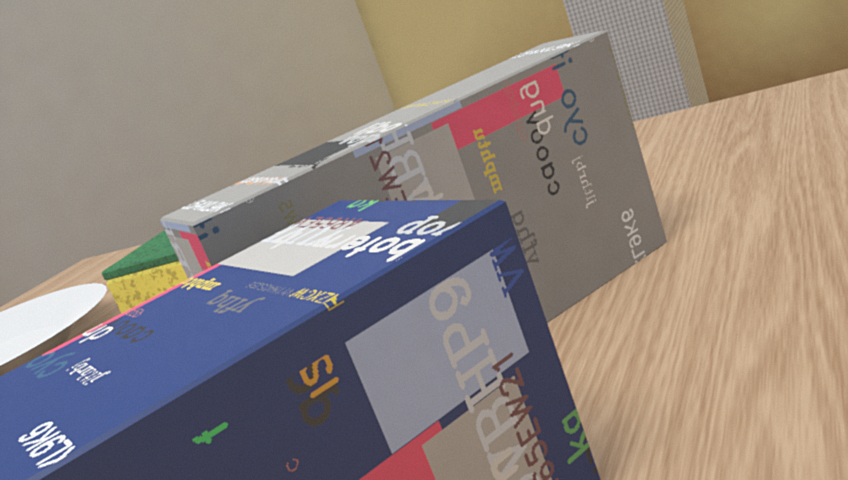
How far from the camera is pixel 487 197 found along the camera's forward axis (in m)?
0.28

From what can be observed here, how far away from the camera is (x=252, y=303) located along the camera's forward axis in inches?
6.60

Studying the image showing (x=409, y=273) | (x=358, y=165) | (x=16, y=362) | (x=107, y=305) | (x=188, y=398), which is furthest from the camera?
(x=107, y=305)

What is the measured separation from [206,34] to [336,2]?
83.4 centimetres

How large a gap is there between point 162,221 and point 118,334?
0.08 m

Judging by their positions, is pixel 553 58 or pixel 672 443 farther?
pixel 553 58

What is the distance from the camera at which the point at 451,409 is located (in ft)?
0.55

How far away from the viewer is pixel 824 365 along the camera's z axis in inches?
8.39

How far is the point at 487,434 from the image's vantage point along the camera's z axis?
17.4cm

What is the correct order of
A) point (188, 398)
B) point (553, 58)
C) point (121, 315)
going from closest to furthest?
point (188, 398) → point (121, 315) → point (553, 58)

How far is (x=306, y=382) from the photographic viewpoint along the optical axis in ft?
0.49

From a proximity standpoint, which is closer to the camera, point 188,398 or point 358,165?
point 188,398

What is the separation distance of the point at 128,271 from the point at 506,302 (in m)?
0.36

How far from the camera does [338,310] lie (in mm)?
152

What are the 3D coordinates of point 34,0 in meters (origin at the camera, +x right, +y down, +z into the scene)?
(-1.616, -0.993, 3.392)

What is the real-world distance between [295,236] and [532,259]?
106 millimetres

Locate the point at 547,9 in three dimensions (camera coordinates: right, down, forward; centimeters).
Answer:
(56.2, -104.9, 372.4)

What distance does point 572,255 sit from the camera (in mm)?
298

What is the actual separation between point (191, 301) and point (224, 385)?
5.1 cm

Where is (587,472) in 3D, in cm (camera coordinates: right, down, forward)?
(3.8, 5.5, 19.2)

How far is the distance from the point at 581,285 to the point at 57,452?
20.8cm

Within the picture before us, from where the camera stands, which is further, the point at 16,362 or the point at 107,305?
the point at 107,305

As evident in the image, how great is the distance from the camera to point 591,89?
0.976 feet
